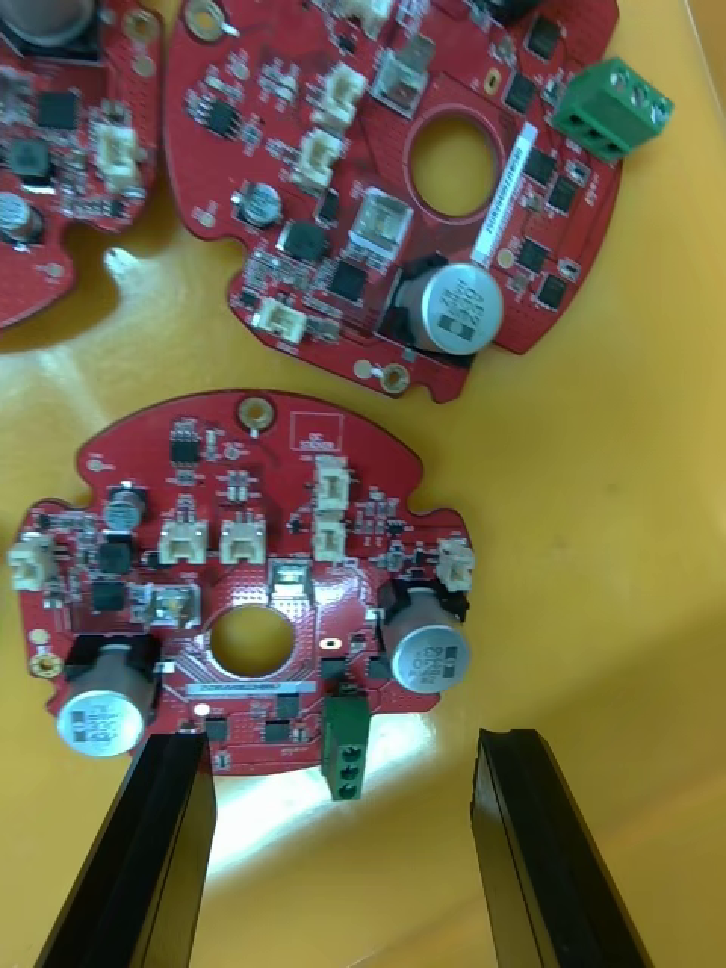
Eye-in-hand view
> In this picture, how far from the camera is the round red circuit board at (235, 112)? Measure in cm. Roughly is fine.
About 10 centimetres.
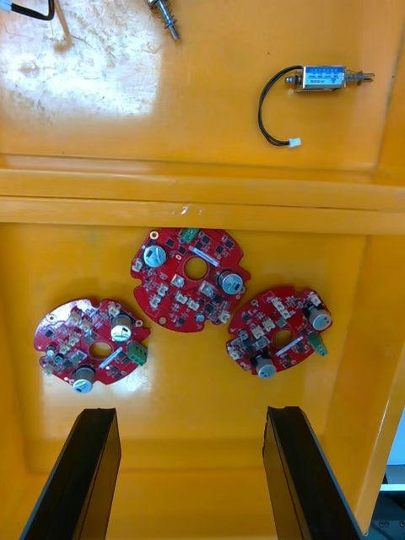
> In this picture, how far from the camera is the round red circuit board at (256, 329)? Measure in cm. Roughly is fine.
About 28 centimetres.
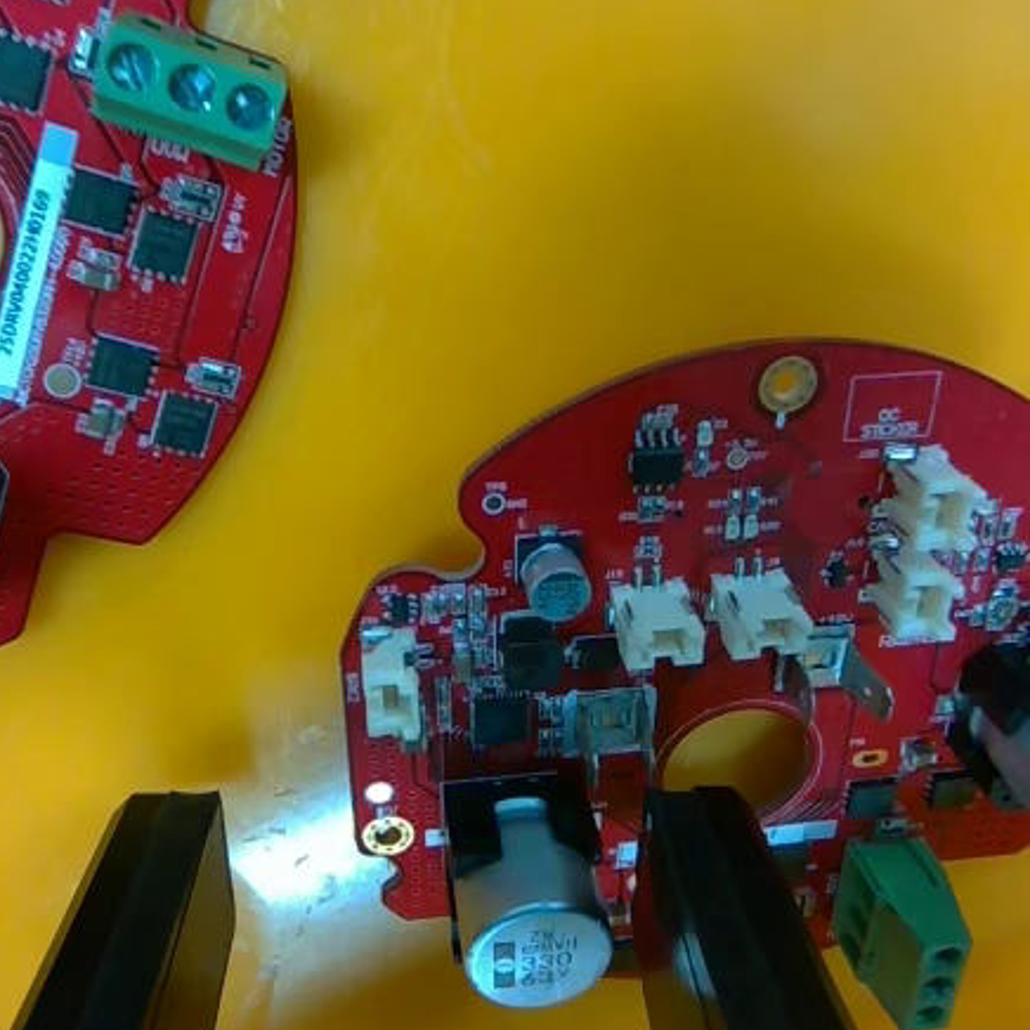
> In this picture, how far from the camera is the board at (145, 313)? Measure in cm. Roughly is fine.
About 10 centimetres.
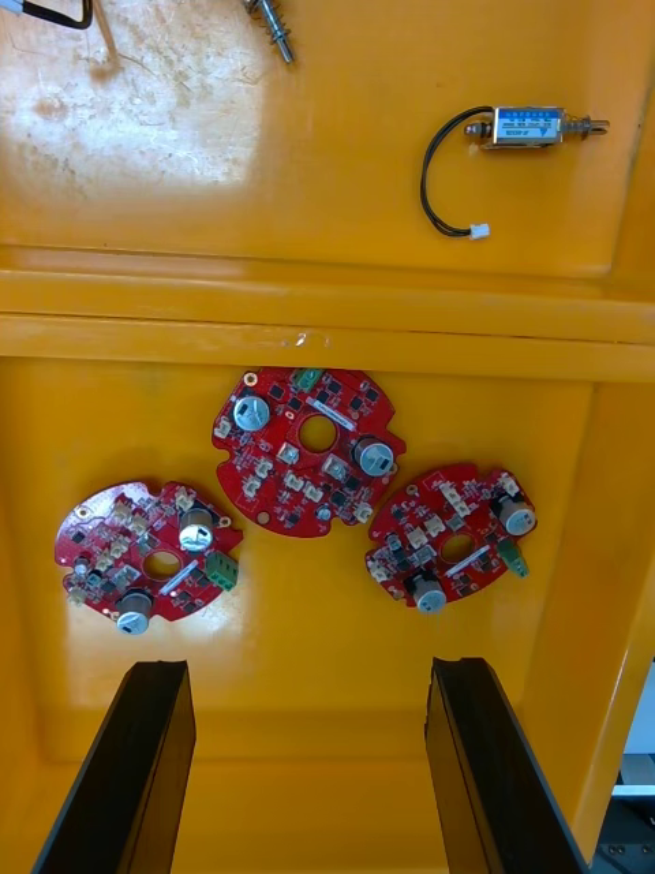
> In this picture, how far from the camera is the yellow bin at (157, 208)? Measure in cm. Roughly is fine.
About 23 centimetres.
